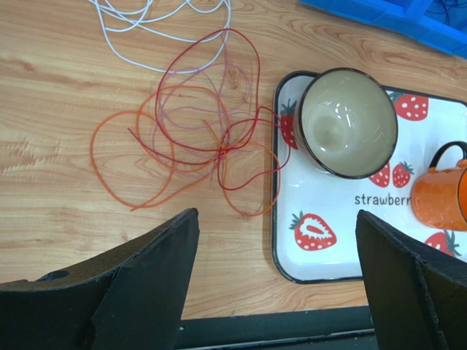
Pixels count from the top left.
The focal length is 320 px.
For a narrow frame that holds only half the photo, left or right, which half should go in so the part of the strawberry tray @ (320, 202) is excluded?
left
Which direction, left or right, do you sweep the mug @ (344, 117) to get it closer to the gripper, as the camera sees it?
left
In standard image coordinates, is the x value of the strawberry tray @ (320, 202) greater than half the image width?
yes
